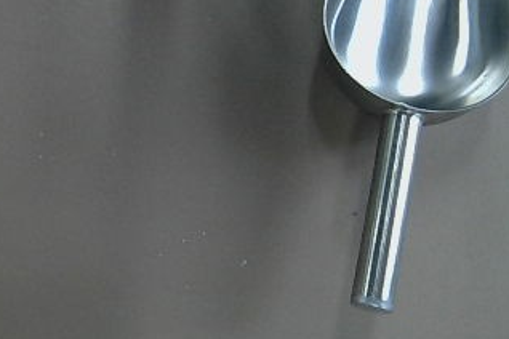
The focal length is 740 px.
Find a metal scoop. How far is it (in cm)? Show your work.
Location: (421, 5)
Endpoints: (354, 95), (508, 80)
Apparent size = sqrt((508 - 354)^2 + (95 - 80)^2) = 155 px
True size: about 7.4 cm
Distance = focal length * true size / apparent size = 740 * 7.4 / 155 = 35.3 cm
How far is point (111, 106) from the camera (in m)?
0.398
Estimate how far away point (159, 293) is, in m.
0.381
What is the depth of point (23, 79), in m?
0.401
